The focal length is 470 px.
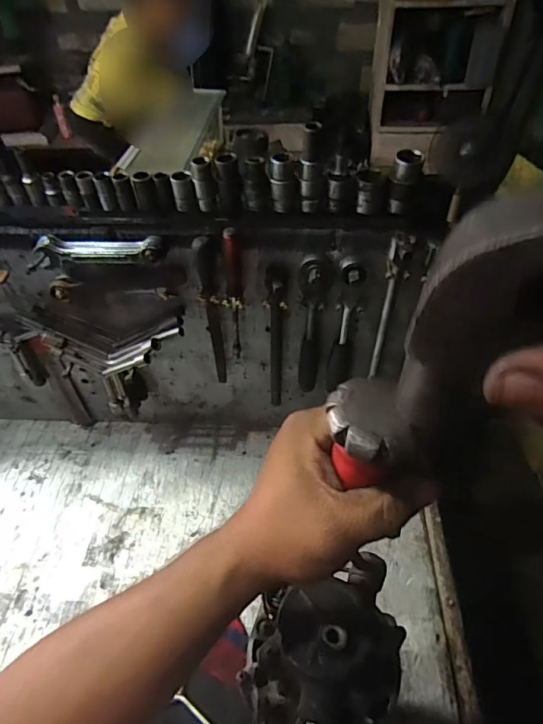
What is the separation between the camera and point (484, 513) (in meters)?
1.617

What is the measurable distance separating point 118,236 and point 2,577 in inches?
20.28

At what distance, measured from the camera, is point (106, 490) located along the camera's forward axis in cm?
77.3

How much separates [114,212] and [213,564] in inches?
17.38

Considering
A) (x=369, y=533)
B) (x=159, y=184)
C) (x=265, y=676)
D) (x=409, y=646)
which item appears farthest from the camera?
(x=409, y=646)

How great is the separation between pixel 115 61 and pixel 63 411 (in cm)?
119.5

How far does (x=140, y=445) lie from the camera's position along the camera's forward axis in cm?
83.5

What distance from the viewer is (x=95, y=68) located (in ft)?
4.799

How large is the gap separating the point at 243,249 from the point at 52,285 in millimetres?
265

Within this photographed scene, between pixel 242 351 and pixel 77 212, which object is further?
pixel 242 351

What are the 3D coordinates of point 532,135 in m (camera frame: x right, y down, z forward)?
(0.907, -0.785, 1.628)

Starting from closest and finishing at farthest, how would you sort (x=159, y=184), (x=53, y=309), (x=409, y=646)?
(x=159, y=184), (x=409, y=646), (x=53, y=309)

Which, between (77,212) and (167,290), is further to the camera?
(167,290)

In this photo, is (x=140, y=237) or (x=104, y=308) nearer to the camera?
(x=140, y=237)

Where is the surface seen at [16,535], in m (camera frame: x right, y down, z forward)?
(-0.390, 0.267, 0.719)

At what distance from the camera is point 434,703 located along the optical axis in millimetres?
553

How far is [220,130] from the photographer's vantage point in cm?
118.3

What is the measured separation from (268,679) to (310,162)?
489 mm

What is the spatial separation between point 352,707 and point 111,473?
1.873 feet

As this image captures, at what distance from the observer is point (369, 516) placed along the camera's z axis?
240mm

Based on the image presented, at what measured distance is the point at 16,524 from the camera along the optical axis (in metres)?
0.733

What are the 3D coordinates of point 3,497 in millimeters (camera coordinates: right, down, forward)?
(-442, 223, 772)

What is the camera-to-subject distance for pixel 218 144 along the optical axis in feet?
3.807
